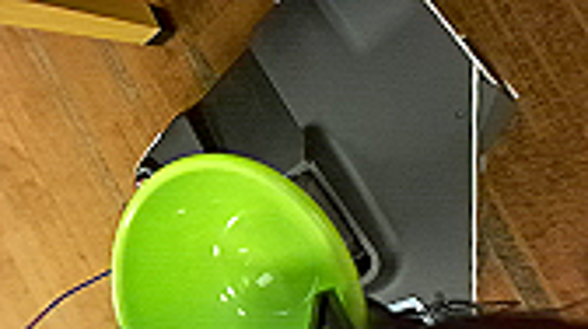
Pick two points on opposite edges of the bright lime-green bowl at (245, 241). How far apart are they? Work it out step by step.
Real size ≈ 10.3 cm
Edges: (117, 241), (341, 241)
Size in pixels = 341 − 117 = 224 px
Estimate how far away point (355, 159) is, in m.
0.428
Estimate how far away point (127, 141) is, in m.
1.073
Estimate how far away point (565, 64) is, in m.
0.542
